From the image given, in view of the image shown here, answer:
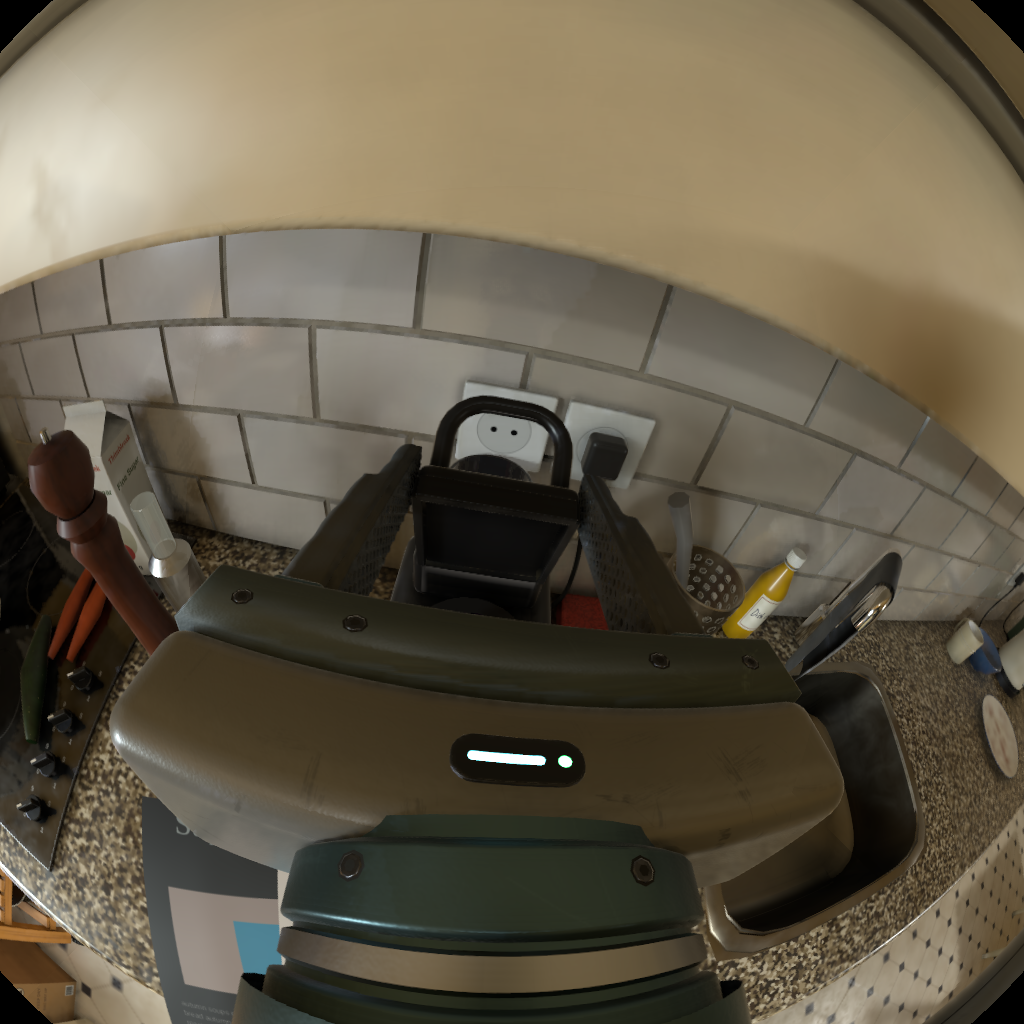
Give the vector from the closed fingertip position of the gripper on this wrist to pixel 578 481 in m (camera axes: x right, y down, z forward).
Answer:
(0.075, -0.016, 0.215)

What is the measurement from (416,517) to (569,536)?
0.072 meters

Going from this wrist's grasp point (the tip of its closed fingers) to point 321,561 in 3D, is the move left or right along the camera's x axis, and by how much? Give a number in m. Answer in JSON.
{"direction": "left", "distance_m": 0.043}

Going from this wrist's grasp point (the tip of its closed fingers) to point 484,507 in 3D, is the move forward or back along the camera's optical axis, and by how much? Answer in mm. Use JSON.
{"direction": "back", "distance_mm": 29}

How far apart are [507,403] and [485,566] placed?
99 mm

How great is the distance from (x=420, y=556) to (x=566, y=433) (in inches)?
4.08

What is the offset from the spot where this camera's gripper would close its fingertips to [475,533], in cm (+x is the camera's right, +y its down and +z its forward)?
(-1.3, 2.7, 0.7)

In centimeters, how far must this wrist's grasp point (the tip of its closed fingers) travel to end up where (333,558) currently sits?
11.7

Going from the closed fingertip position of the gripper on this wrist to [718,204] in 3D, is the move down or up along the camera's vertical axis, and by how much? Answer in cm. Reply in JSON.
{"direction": "up", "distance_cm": 1.6}

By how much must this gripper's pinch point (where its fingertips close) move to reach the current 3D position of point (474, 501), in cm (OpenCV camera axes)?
(-1.0, 1.1, -3.0)

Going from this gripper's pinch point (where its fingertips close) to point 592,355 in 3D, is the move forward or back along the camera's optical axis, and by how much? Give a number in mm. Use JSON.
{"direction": "forward", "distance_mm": 126}

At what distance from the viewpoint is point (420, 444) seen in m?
0.400

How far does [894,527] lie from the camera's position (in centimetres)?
44.4

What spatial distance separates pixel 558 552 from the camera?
20.7 cm

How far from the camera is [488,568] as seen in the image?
0.819 feet

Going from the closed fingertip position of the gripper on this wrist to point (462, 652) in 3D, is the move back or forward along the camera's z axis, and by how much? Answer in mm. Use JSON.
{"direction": "back", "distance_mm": 139}

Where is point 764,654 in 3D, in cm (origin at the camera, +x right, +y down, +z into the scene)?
(5.9, 3.3, 8.0)

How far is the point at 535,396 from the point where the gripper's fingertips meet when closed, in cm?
17.1

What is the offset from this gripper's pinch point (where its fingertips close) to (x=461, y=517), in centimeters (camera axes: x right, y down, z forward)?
(-1.9, 1.8, -0.5)

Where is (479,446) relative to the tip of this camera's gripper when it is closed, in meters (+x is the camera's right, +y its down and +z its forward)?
(-0.025, -0.047, 0.182)
